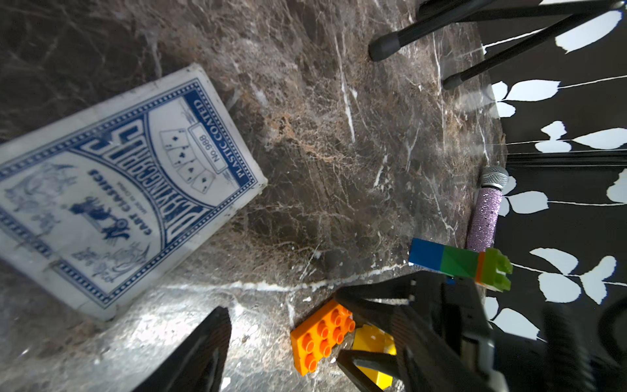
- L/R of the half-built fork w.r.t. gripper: right
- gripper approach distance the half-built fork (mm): 135
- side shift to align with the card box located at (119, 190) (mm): 74 left
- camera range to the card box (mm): 86
